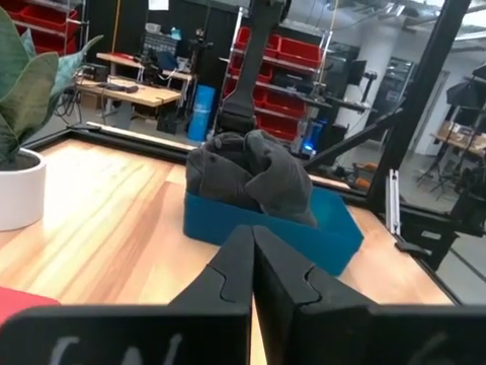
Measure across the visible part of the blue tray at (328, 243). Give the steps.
Actual size ~ 24.7 cm
Opposite edges: (185, 195), (361, 241)
Apparent size = sqrt((361 - 185)**2 + (241 - 195)**2) = 182 px
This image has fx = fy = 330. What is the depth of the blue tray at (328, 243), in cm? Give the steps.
Distance from the camera = focal length * actual size / apparent size = 330 * 24.7 / 182 = 44.8 cm
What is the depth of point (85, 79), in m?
2.081
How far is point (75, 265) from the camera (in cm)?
36.9
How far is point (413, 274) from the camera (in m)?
0.537
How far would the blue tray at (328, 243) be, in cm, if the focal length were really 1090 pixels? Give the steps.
Distance from the camera = focal length * actual size / apparent size = 1090 * 24.7 / 182 = 147.9 cm
